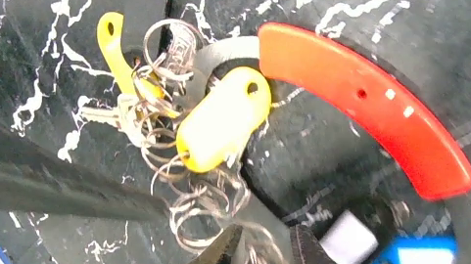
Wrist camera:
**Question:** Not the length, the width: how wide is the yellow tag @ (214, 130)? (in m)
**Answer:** I'd say 0.022 metres.

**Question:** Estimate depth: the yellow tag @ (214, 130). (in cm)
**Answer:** I'd estimate 15.6 centimetres.

